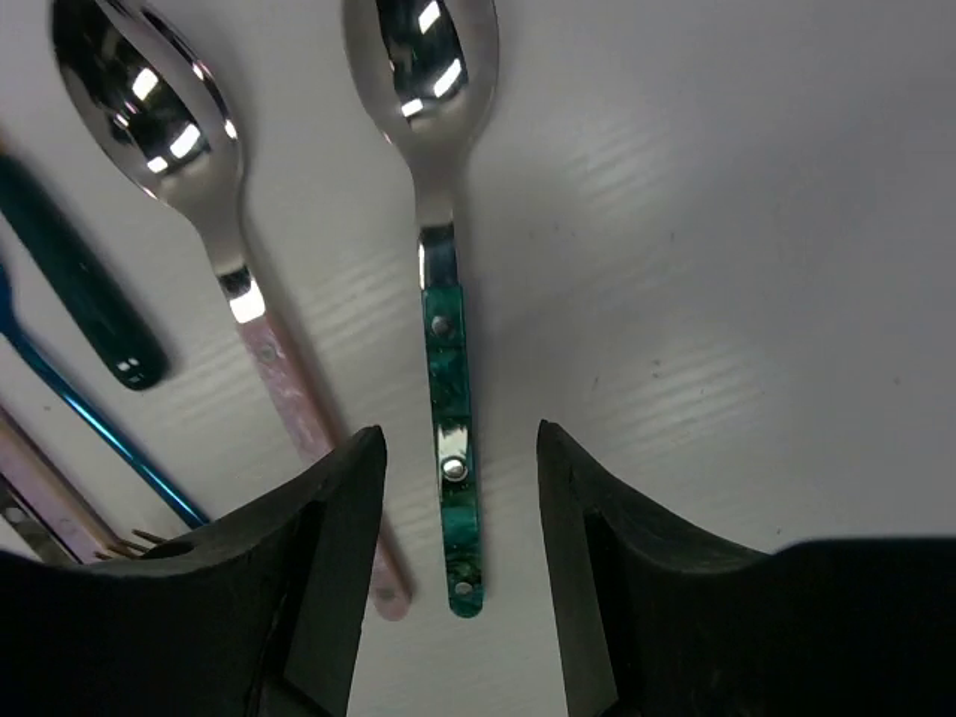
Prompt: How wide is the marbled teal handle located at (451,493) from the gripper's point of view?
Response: 11 mm

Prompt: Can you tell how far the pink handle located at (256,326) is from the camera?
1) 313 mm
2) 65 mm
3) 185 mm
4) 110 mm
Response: 3)

